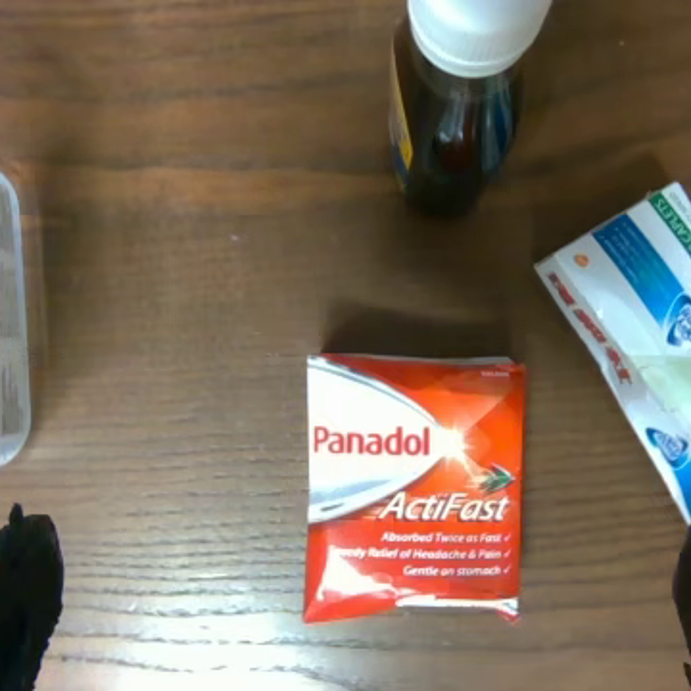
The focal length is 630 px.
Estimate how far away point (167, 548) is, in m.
0.23
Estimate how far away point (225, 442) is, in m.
0.23
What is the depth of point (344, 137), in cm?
23.7
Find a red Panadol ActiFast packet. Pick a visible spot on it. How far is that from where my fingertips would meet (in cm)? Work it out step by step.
Where the fingertips would meet: at (365, 571), depth ≈ 9.5 cm
Red Panadol ActiFast packet: at (415, 488), depth ≈ 19.5 cm
Ahead = object depth - fingertip depth = 19.5 - 9.5 = 10.0 cm
Right of the fingertips ≈ 1.5 cm
Down from the fingertips ≈ 1.1 cm
Total distance = √(ahead² + right² + down²) = √(10.0² + 1.5² + 1.1²) = 10.2 cm
